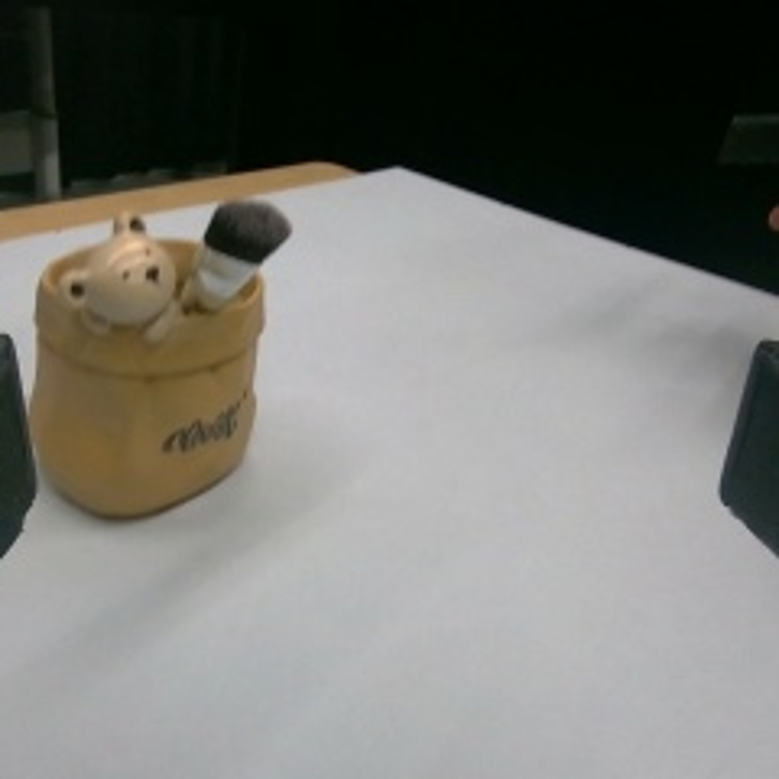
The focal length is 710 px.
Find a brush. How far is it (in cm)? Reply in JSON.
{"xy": [248, 225], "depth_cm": 18.9}
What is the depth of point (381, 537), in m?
0.266
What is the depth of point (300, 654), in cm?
21.6
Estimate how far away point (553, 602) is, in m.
0.249
